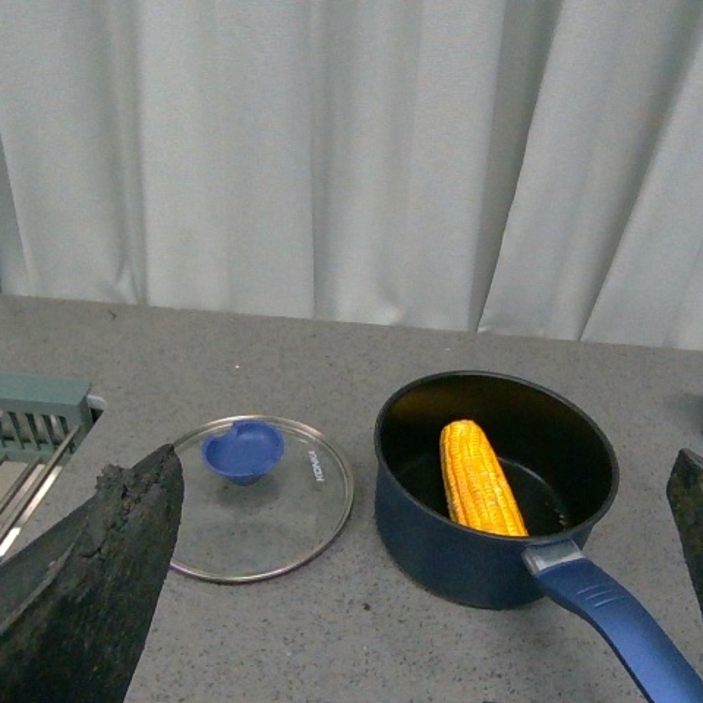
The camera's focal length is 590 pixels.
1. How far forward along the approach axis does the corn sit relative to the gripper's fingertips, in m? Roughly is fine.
0.22 m
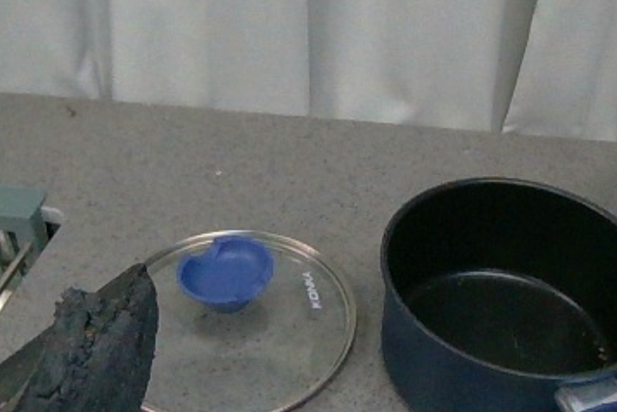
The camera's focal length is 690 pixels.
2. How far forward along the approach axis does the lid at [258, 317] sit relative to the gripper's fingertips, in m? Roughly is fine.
0.28 m
